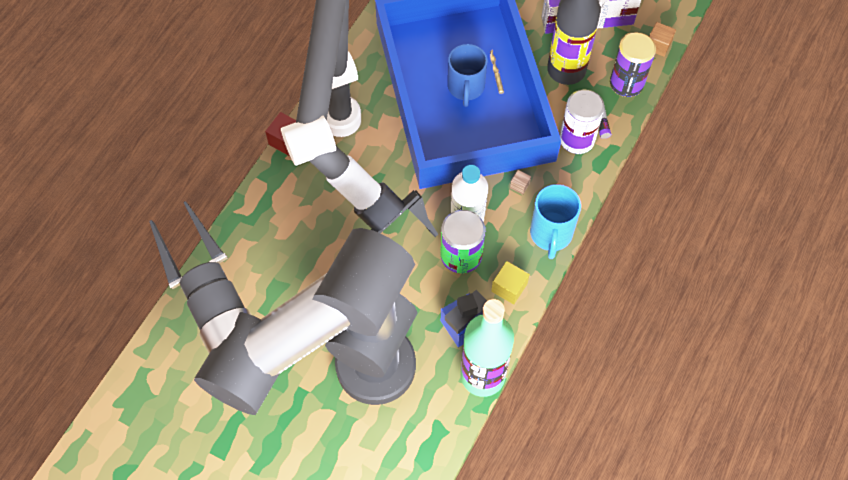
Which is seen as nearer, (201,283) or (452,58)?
(201,283)

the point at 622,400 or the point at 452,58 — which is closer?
the point at 452,58

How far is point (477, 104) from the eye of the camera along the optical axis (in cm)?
202.9

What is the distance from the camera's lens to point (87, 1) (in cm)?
318.6

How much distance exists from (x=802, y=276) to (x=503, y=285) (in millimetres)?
1310

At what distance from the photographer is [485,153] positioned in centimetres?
190.0

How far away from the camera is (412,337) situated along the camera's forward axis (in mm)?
1832

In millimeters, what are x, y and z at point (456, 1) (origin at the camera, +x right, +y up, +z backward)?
(63, 465, -2084)

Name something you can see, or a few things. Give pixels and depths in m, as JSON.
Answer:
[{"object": "block", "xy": [662, 38], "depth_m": 2.049}]

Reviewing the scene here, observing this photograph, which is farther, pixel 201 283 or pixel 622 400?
pixel 622 400

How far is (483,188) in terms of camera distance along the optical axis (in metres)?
1.82

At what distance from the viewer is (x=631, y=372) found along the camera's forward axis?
106.20 inches

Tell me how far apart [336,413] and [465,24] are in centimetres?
81.9

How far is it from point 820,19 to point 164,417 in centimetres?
232.6

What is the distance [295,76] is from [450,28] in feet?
3.48

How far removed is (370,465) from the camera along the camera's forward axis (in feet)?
5.70

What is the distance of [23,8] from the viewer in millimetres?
3174

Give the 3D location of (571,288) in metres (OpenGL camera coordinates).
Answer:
(0.386, -0.127, -2.795)
